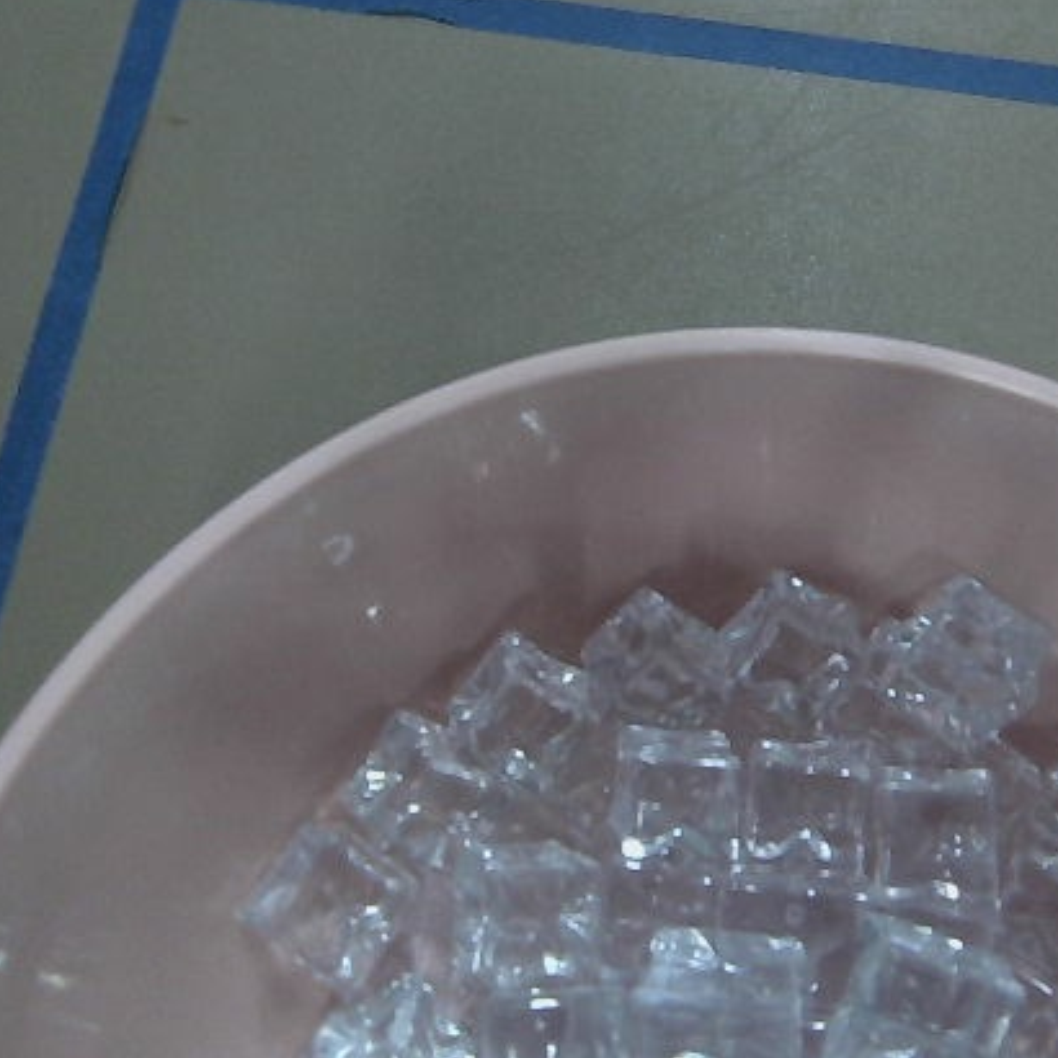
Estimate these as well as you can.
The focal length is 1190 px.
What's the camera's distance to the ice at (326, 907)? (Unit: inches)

~7.5 in

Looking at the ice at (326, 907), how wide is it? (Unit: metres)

~0.023 m

